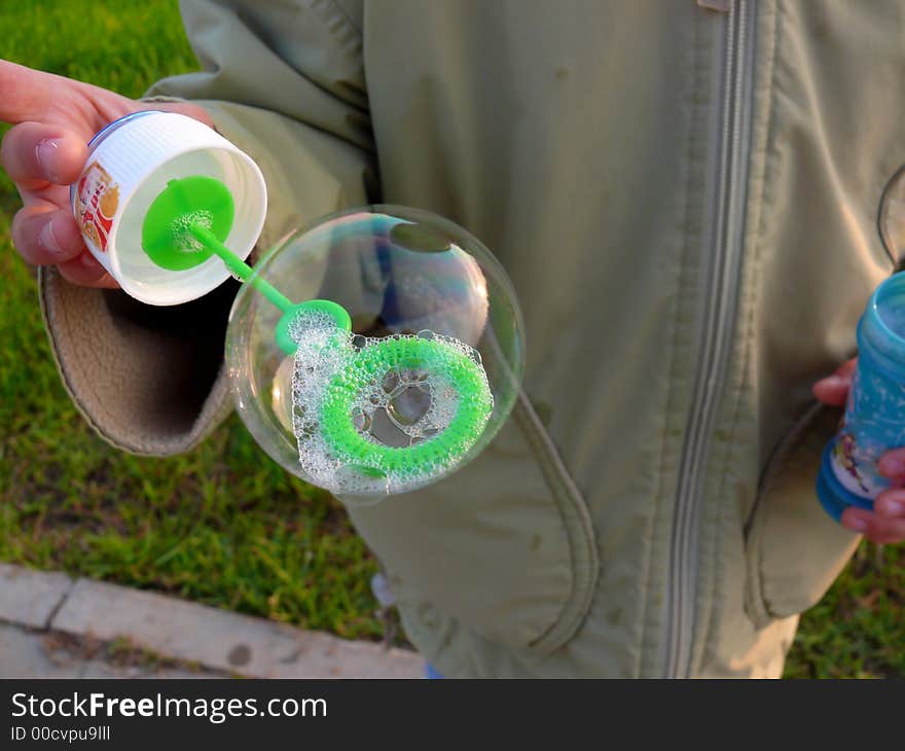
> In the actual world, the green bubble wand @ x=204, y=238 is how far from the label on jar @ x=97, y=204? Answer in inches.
Around 0.7 inches
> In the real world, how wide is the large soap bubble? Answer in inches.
Around 2.0 inches
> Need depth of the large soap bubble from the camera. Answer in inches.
Around 8.4 inches
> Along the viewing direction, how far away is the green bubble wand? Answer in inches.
Around 8.2 inches
